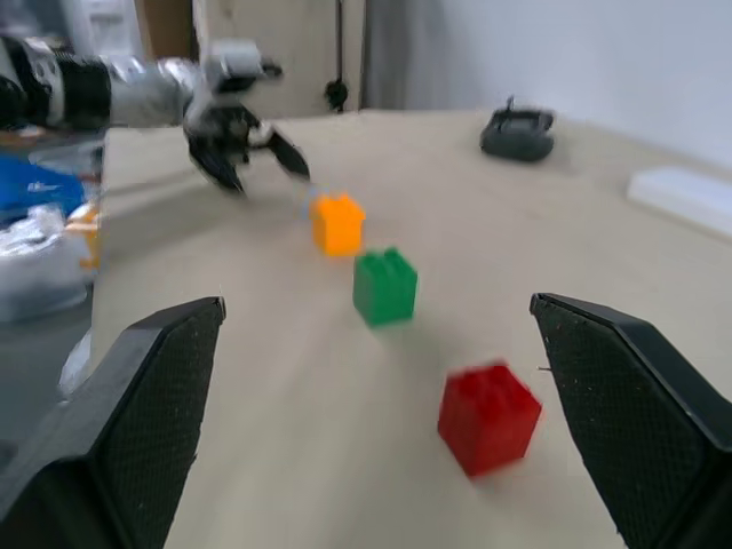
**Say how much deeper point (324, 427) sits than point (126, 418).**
Roughly 16.7 cm.

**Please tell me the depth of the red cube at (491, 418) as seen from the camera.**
I'd say 19.0 cm.

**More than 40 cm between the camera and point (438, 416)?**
No

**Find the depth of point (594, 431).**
It's 7.9 cm away.

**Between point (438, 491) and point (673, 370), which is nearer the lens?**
That's point (673, 370).

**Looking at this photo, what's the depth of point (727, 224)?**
Point (727, 224) sits about 43.9 cm away.

